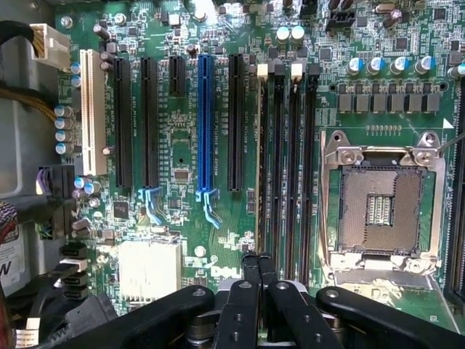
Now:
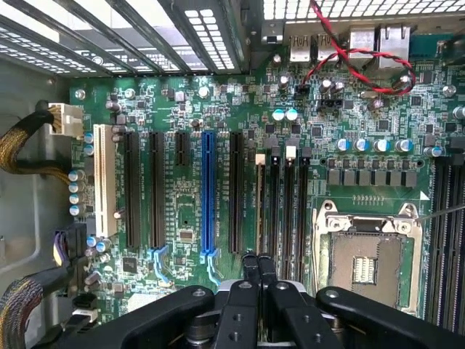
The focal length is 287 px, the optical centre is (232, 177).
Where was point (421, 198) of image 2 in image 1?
[444, 126]
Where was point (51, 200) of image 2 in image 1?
[36, 135]
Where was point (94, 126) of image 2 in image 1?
[81, 52]
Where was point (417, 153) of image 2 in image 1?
[440, 75]
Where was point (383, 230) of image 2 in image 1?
[401, 163]
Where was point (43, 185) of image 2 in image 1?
[26, 118]
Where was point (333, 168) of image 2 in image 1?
[344, 94]
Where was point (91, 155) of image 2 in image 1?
[79, 86]
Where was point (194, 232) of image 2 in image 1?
[190, 171]
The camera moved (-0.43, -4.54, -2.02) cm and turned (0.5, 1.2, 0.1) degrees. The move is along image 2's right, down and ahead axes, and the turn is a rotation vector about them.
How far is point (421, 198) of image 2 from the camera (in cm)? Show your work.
Match in image 1: (444, 126)
Lens distortion: small
Corrected for the turn = (444, 126) rotated by (-0.5, -1.2, -0.1) degrees = (434, 129)
Shift in y = 129 − 198 = -69 px
Pixels from centre = 129 − 177 = -48 px
Depth = (focal length × move down − pixels from centre × move ahead) / shift = (287 × (-4.54) − (-48) × (-2.02)) / (-69) = (-1302.98 − 96.96) / (-69) = -1399.94 / (-69) = 20.3 cm
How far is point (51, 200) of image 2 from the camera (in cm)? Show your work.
Match in image 1: (36, 135)
Lens distortion: small
Corrected for the turn = (36, 135) rotated by (-0.5, -1.2, -0.1) degrees = (27, 137)
Shift in y = 137 − 200 = -63 px
Pixels from centre = 137 − 177 = -40 px
Depth = (focal length × move down − pixels from centre × move ahead) / shift = (287 × (-4.54) − (-40) × (-2.02)) / (-63) = (-1302.98 − 80.8) / (-63) = -1383.78 / (-63) = 22.0 cm
